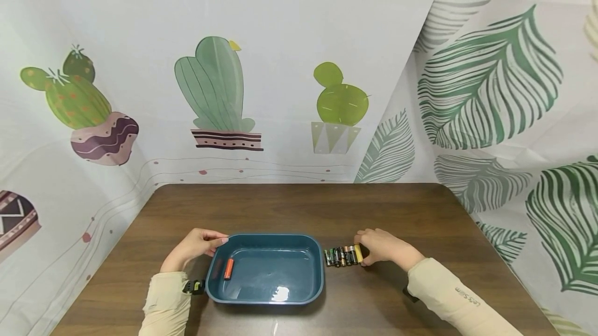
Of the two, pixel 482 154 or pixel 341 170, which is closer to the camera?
pixel 482 154

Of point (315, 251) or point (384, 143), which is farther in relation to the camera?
point (384, 143)

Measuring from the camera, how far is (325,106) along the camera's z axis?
52.6 cm

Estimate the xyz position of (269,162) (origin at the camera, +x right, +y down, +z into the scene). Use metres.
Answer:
(-0.094, -0.018, 0.682)

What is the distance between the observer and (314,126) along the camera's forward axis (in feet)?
1.872

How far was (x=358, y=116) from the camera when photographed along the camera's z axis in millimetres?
535

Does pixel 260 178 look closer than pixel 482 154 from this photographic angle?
No

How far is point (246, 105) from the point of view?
0.533m

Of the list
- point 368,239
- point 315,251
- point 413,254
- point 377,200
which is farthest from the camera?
point 377,200

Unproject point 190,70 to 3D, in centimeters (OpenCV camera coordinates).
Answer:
(-23.3, -23.2, 46.8)

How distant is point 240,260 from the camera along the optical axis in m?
0.537

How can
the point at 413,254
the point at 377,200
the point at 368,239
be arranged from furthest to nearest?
1. the point at 377,200
2. the point at 368,239
3. the point at 413,254

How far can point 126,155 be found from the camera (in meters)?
0.588

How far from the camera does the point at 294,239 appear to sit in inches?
21.73

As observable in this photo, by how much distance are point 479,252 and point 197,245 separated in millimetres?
669

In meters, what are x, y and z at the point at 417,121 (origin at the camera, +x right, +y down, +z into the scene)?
(0.310, -0.137, 0.579)

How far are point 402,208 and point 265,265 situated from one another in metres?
0.441

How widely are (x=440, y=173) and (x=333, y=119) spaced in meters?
0.425

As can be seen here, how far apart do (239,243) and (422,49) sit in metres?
0.633

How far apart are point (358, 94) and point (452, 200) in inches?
19.96

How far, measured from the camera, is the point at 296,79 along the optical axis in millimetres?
477

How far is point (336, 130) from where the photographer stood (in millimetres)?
585

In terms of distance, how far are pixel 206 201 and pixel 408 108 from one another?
66.0 cm
